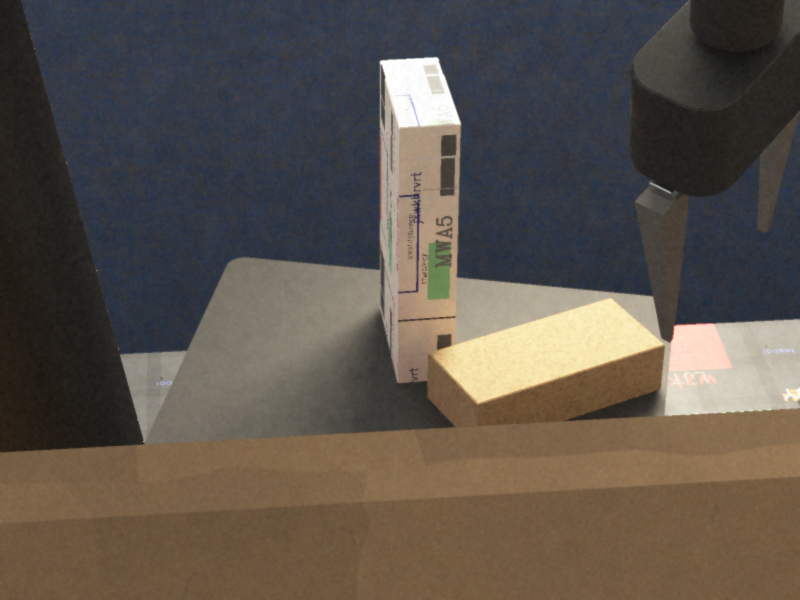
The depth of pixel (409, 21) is 59.9 inches.
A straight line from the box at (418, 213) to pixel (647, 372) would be 6.9 inches long.
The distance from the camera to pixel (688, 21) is 36.2 inches.
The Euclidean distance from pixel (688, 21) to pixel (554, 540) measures 23.8 inches.
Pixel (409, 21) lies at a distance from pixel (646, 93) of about 25.5 inches.
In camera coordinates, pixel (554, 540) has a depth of 13.8 inches.
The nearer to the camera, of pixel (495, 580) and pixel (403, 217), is pixel (495, 580).
